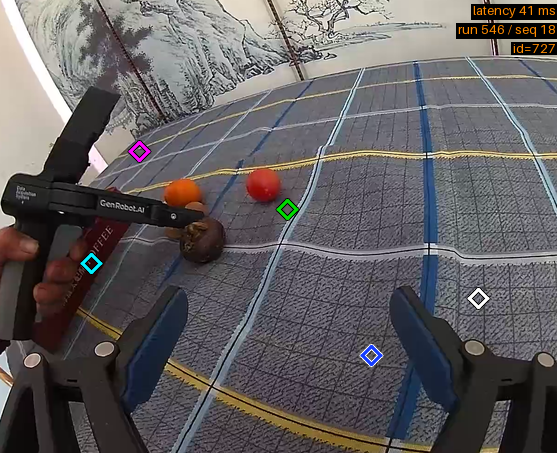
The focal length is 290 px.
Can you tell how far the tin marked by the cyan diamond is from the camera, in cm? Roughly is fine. Roughly 29 centimeters from the viewpoint.
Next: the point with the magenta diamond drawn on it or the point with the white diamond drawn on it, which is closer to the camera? That would be the point with the white diamond drawn on it.
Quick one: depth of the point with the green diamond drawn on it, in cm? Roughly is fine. The camera is 24 centimeters from the point with the green diamond drawn on it.
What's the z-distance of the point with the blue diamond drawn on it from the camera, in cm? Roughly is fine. Around 13 centimeters.
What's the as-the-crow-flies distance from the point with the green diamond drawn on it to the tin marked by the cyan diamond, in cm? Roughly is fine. Close to 25 centimeters.
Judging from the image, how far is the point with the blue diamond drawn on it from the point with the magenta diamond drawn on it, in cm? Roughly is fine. That's roughly 74 centimeters.
